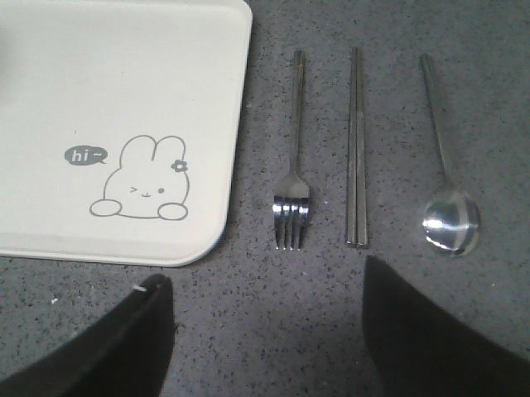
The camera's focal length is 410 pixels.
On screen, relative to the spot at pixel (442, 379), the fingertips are higher.
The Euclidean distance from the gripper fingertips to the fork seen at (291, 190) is 6.8 inches.
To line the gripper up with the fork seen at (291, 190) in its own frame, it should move 0.6 inches to the right and 1.2 inches down.
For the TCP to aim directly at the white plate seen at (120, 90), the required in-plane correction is 4.8 inches to the left and 1.1 inches up.
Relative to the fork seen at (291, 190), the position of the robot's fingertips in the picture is lower.
